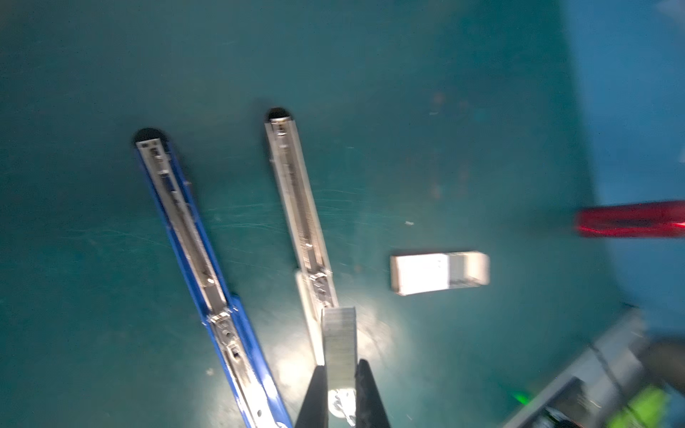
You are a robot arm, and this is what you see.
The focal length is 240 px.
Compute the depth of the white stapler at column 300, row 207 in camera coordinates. around 219 mm
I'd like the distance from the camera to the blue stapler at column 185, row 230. around 188 mm
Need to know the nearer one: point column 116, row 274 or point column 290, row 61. point column 116, row 274
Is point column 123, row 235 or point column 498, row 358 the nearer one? point column 123, row 235
